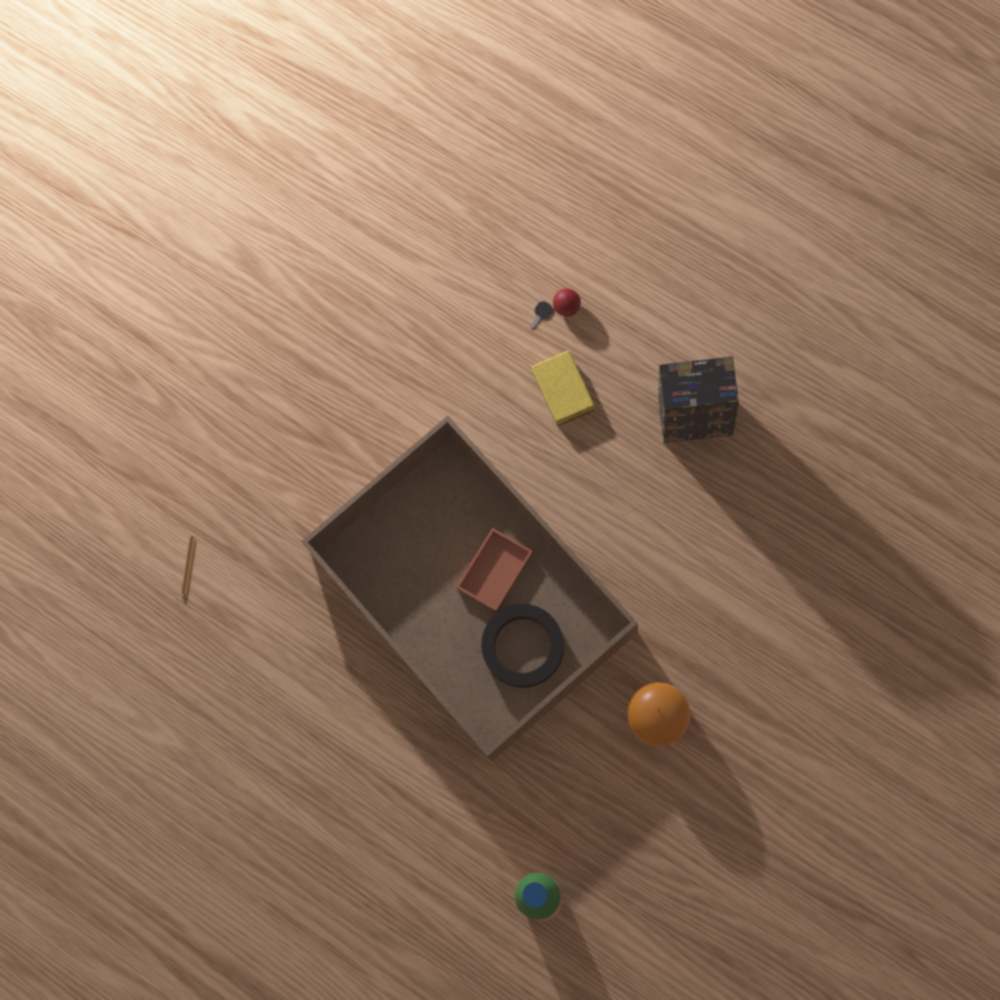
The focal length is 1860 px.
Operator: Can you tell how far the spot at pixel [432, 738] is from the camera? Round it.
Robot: 247 centimeters
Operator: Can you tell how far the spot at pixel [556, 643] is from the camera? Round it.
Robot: 246 centimeters
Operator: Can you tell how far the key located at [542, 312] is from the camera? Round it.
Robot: 260 centimeters
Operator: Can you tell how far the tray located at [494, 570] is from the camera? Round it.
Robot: 251 centimeters
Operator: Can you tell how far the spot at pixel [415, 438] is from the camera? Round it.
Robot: 257 centimeters
